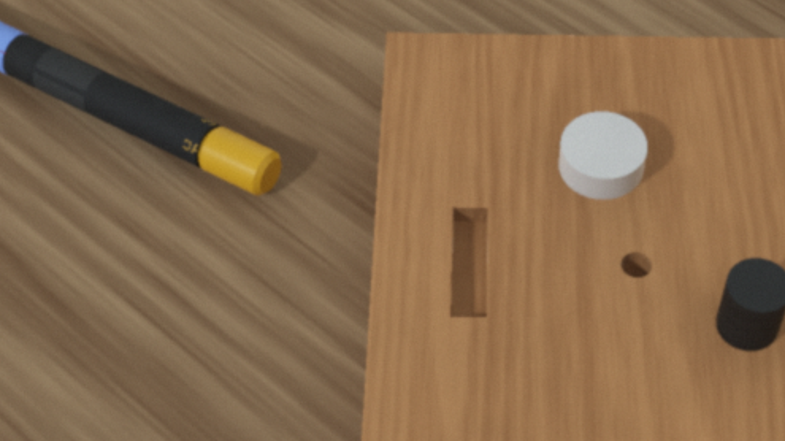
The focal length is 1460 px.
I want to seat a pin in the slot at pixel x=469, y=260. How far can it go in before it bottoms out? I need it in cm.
0.4
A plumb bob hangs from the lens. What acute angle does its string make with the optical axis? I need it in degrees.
37
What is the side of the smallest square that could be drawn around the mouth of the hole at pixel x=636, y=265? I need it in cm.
0.6
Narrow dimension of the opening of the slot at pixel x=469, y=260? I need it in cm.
0.6
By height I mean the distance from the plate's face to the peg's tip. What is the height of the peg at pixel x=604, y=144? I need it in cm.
0.6
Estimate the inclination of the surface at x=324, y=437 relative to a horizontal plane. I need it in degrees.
0
